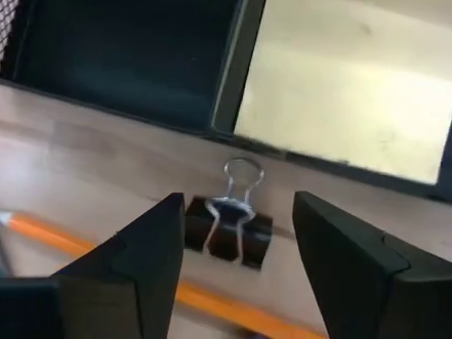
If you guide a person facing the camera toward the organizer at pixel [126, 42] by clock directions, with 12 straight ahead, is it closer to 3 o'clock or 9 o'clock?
3 o'clock.
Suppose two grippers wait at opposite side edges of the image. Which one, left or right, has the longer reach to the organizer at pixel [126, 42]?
Right.
